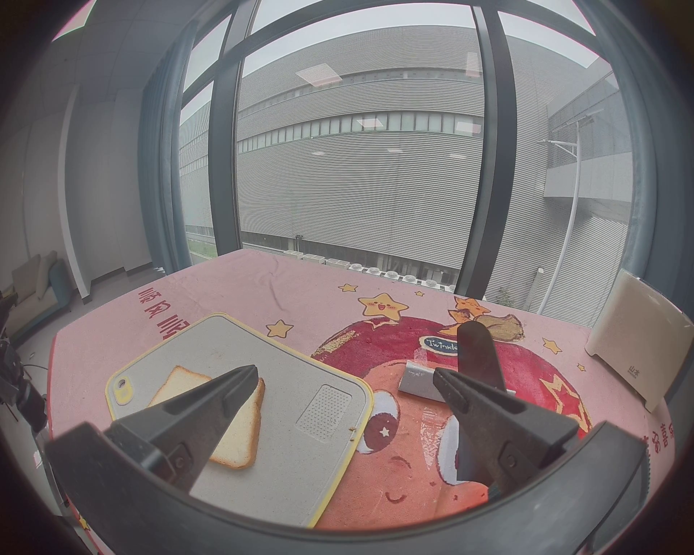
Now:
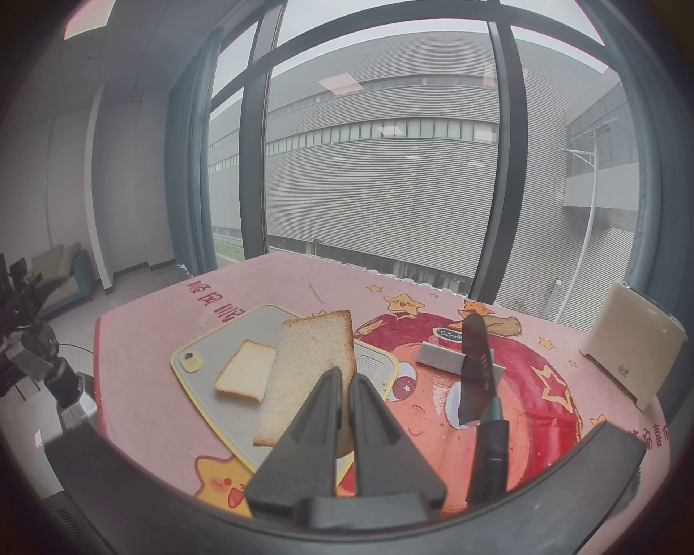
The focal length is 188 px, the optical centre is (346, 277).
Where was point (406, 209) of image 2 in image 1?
[386, 201]
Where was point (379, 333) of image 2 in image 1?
[350, 349]
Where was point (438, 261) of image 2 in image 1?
[422, 253]
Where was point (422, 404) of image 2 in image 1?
[406, 455]
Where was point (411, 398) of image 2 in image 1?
[391, 446]
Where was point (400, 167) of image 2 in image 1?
[379, 156]
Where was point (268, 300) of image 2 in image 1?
[218, 309]
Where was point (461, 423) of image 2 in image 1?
[459, 476]
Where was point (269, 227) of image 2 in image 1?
[246, 224]
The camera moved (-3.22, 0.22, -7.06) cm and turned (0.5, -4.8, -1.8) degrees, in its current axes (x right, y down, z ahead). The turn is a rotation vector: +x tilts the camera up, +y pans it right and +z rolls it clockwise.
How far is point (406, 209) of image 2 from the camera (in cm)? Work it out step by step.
Match in image 1: (386, 201)
Lens distortion: small
With the camera's turn undone = (386, 201) rotated by (-0.5, 4.8, 1.8) degrees = (405, 203)
Parallax in y = 203 - 209 = -6 px, too small to triangulate
Depth ~ 82.1 cm
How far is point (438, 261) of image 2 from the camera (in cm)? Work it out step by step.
Match in image 1: (422, 253)
Lens distortion: small
With the camera's turn undone = (422, 253) rotated by (-0.5, 4.8, 1.8) degrees = (442, 257)
Parallax in x = 442 - 438 = 4 px, too small to triangulate
Depth ~ 82.4 cm
